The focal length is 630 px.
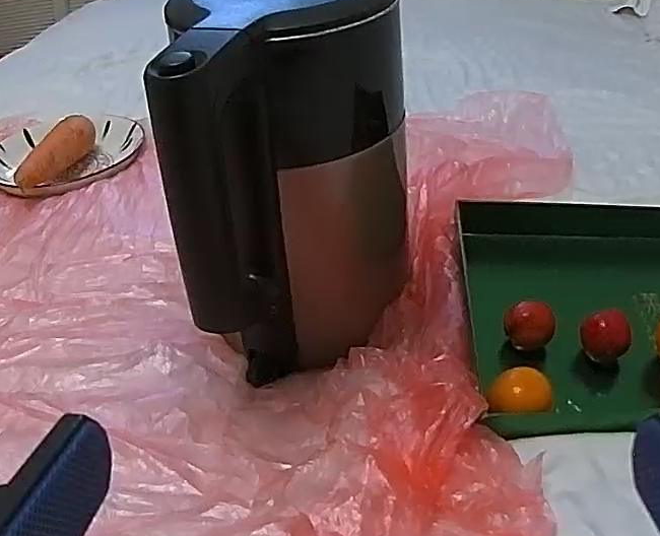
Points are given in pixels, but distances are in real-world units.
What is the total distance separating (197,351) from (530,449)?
0.701ft

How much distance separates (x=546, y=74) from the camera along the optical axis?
33.25 inches

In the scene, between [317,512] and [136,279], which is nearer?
[317,512]

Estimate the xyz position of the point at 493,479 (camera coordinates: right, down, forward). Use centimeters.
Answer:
(7.9, 10.4, 28.7)

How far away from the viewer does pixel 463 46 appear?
3.215ft

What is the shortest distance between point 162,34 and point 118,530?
40.59 inches

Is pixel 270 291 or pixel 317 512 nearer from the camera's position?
pixel 317 512

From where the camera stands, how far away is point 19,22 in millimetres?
2044

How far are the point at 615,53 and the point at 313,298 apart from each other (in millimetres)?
878

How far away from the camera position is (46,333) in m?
0.400

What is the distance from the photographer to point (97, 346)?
391mm

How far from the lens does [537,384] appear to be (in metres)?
0.334

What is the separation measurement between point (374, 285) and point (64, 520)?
31.0cm

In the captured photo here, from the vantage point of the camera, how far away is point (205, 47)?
253 millimetres

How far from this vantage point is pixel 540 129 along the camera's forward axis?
0.621m

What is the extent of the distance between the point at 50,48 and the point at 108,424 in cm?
100.3

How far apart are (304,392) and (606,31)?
108.4cm

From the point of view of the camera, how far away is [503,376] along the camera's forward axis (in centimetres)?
34.3

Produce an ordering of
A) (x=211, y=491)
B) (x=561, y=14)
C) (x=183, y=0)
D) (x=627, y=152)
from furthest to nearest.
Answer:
(x=561, y=14) > (x=627, y=152) > (x=183, y=0) > (x=211, y=491)

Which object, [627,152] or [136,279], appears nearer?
[136,279]

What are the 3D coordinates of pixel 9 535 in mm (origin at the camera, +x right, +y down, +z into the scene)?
(-46, 38, 74)

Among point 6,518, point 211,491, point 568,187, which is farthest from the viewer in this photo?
point 568,187

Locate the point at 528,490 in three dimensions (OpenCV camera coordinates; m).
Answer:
(0.094, 0.109, 0.279)
